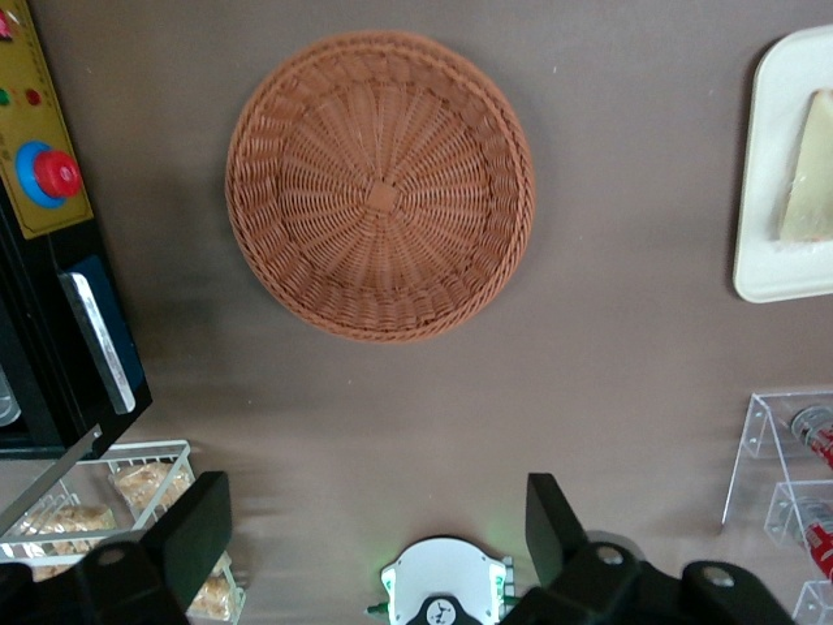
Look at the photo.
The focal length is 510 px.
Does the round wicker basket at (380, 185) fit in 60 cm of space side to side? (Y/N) Y.
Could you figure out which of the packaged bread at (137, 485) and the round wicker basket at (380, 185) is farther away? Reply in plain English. That's the packaged bread.
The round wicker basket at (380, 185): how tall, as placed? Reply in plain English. Its top is 5.9 cm up.
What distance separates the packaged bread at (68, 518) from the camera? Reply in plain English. I'd estimate 59.9 cm.
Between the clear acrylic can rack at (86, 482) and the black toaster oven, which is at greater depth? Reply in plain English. The clear acrylic can rack is deeper.
